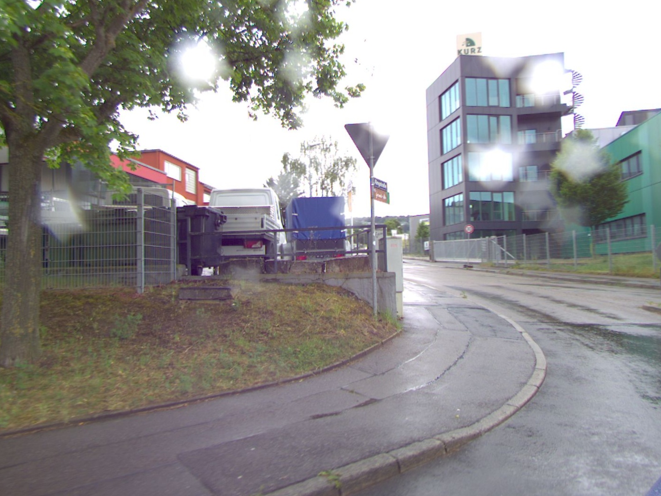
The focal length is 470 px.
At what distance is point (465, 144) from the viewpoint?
167 ft

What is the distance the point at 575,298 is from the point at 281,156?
38.3 metres

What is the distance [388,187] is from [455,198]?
4807 cm

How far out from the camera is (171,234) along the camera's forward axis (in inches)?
307

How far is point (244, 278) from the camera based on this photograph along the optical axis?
7653 mm

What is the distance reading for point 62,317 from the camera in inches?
247

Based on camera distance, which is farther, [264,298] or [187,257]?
[187,257]

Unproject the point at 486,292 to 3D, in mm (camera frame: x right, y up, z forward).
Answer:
(4618, -1280, 14223)

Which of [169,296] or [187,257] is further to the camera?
[187,257]

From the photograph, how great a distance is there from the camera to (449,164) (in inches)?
2175

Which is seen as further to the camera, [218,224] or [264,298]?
[218,224]

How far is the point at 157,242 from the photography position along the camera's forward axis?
7918mm

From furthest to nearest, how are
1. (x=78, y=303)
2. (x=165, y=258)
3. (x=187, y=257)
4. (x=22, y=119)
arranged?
(x=187, y=257), (x=165, y=258), (x=78, y=303), (x=22, y=119)

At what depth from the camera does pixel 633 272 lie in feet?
69.9

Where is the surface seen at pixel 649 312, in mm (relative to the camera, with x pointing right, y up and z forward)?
(6655, -1300, 10173)

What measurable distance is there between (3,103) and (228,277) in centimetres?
400

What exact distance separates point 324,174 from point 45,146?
40660 mm

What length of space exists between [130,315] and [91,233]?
3.10 m

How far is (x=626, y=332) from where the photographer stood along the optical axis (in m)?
8.13

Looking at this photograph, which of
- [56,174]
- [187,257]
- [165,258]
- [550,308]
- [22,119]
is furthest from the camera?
[56,174]

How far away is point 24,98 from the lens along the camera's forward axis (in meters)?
4.20

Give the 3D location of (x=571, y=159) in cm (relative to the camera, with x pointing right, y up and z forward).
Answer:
(1508, 533, 3006)

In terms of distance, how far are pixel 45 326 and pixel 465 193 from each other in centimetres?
4886
